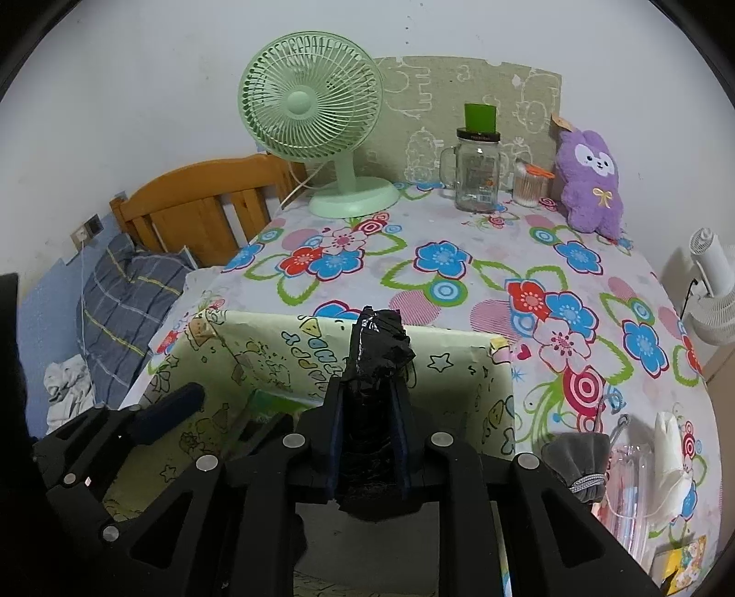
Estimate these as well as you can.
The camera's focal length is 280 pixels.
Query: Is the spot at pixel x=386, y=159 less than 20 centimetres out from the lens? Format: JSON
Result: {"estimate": false}
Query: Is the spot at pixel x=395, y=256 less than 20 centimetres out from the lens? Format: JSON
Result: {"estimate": false}
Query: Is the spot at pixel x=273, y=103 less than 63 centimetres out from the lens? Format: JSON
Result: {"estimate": true}
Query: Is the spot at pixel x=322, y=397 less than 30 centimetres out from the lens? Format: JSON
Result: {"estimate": true}
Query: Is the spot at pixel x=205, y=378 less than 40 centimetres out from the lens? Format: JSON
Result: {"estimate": true}
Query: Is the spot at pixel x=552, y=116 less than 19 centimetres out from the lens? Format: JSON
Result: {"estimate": false}
